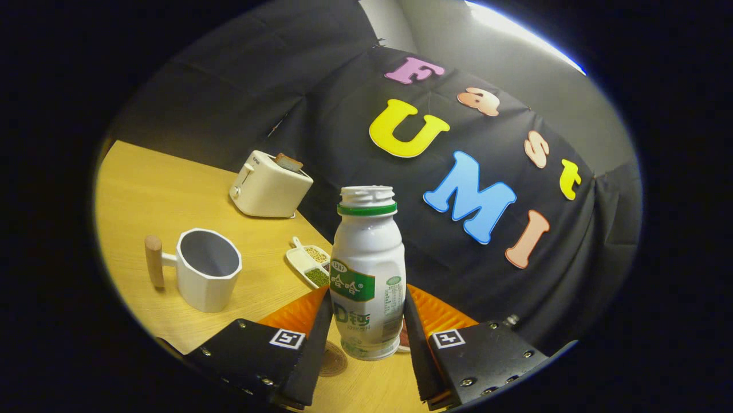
Tell me the distance from the camera to pixel (322, 82). (Unit: inches) Round it. Answer in JSON.
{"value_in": 40}
Determine the distance from pixel (322, 82) to the cream toaster at (269, 186). (Unit: inches) Round it. Answer in JSON.
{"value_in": 45}
Check whether the distance from the camera to the white juice bottle at (366, 275) exceeds 2 in. Answer in JSON.
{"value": true}
Please tell me whether pixel (494, 144) or the cream toaster at (269, 186) is farther from the camera. Answer in JSON.
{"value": "pixel (494, 144)"}
Tell me if the small white divided dish at (309, 264) is beyond 30 in from the camera. Answer in JSON.
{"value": false}
Roughly how far is pixel (473, 151) from the small white divided dish at (309, 264) in the actual scene in inches? Round it. Answer in JSON.
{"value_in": 33}
Camera-to-pixel (473, 151) range in inches? Round it. Answer in JSON.
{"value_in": 29}
